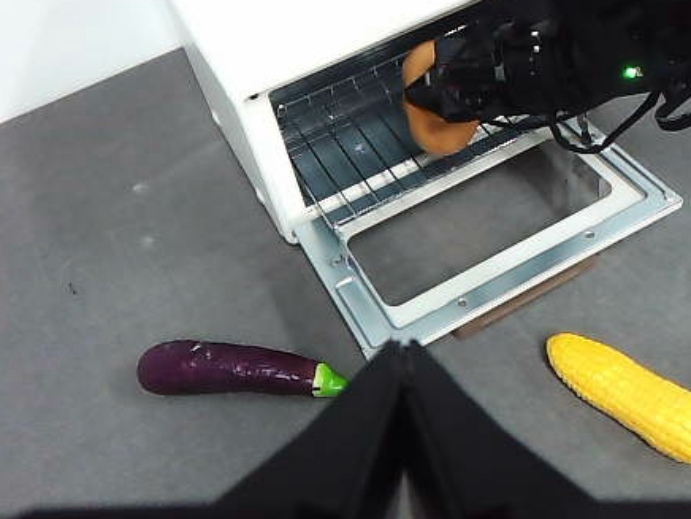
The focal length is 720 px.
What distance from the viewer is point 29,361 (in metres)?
0.651

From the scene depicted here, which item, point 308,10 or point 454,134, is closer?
point 308,10

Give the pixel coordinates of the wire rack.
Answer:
(360, 146)

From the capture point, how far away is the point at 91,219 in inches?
29.00

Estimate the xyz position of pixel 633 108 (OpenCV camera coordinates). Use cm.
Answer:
(28.7, -15.0, 69.3)

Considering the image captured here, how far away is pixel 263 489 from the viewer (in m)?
0.083

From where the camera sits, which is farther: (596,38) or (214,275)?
(214,275)

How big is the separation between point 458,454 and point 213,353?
19.83 inches

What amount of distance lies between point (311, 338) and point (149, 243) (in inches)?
7.90

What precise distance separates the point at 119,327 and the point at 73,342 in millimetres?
40

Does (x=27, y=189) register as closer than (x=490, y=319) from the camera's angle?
No

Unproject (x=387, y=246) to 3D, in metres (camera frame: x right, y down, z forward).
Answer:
(0.038, -0.012, 0.653)

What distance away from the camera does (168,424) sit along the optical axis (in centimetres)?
59.1

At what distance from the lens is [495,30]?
19.56 inches

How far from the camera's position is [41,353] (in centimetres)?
65.3

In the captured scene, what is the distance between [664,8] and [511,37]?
10.7 centimetres

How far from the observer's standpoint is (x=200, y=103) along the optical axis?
81.3cm

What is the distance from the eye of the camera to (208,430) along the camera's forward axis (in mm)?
582
